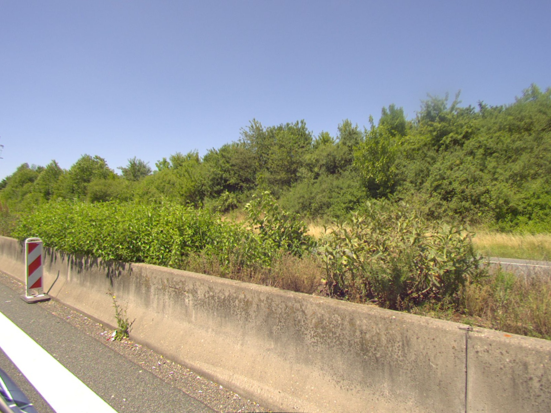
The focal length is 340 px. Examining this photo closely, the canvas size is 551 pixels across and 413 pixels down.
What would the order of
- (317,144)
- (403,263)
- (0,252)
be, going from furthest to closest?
(317,144), (403,263), (0,252)

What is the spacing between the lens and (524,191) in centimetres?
2031

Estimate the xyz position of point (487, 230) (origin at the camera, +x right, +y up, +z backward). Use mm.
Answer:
(12590, -1403, -20663)

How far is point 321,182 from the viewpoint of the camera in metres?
30.6

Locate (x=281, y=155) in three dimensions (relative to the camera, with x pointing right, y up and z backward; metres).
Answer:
(0.57, 5.12, -35.05)

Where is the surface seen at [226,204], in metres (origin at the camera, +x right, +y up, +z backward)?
(-5.59, 0.26, -38.92)

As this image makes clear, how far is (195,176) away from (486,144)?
108ft

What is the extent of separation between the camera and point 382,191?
25.9 meters

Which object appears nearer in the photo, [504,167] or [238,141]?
[504,167]

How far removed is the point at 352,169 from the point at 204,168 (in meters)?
22.9

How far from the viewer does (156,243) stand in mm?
4417

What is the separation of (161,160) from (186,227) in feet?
189

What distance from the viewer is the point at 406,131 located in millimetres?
32676

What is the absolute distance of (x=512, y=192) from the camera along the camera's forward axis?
69.0ft

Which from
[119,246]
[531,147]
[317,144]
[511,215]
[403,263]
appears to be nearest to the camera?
[119,246]

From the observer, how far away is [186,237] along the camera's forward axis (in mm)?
4628

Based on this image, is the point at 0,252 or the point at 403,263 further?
the point at 403,263

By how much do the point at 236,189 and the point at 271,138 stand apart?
23.1 feet

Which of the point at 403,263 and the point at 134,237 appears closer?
the point at 134,237

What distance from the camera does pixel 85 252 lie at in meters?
5.34

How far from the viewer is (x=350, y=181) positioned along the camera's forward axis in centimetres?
2864

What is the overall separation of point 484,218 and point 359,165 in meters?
9.16

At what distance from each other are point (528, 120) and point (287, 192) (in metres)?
19.4
